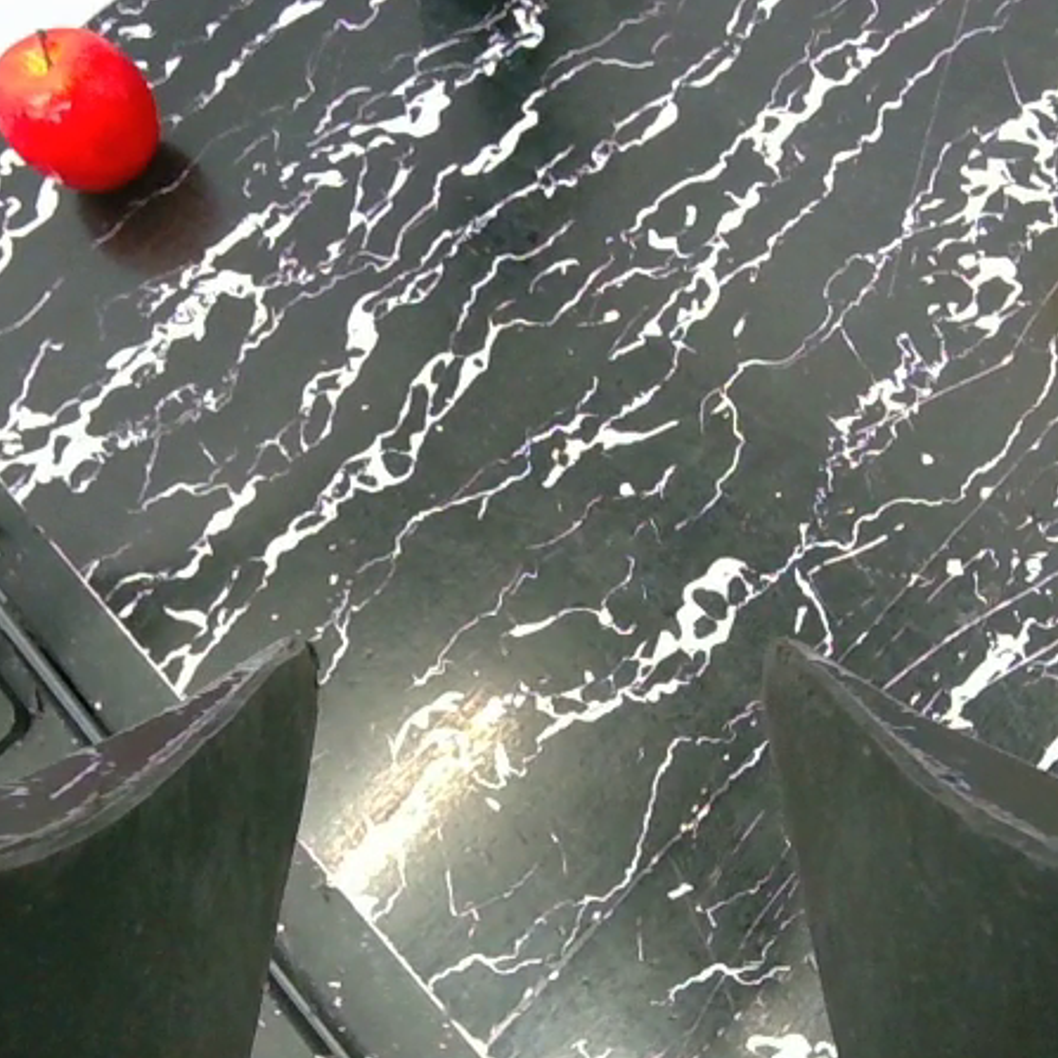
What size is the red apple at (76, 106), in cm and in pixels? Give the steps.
Real size ≈ 7.4 cm
Opposite edges: (24, 159), (126, 57)
Apparent size = sqrt((126 - 24)^2 + (159 - 57)^2) = 144 px
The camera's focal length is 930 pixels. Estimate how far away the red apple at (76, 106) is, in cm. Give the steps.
Depth = focal length * real size / apparent size = 930 * 7.4 / 144 = 47.8 cm
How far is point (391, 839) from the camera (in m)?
0.360
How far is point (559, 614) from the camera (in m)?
0.384
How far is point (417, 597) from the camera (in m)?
0.396
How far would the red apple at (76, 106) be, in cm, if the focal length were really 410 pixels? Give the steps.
Depth = focal length * real size / apparent size = 410 * 7.4 / 144 = 21.1 cm
